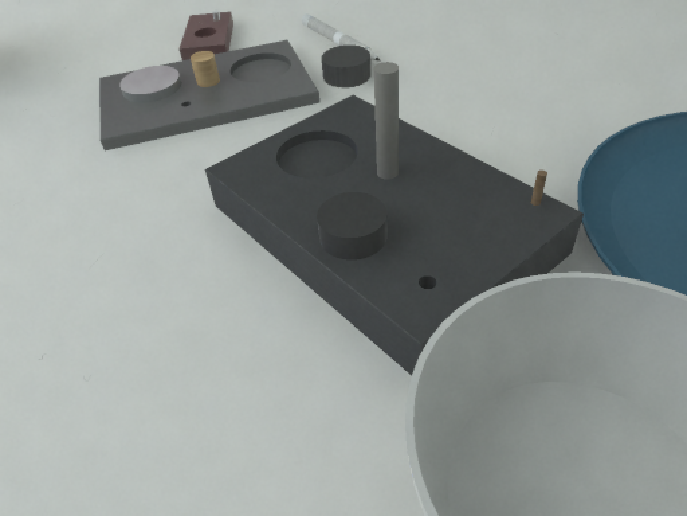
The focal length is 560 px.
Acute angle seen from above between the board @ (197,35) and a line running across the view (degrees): 86°
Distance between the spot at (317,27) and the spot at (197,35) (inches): 4 inches
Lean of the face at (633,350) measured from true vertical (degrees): 18°
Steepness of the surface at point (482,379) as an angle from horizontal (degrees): 69°
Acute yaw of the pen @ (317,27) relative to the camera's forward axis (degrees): 31°
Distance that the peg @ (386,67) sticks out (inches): 2 inches
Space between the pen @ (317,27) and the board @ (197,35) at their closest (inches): 2 inches
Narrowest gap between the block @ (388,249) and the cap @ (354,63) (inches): 2 inches
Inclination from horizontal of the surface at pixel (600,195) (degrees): 20°
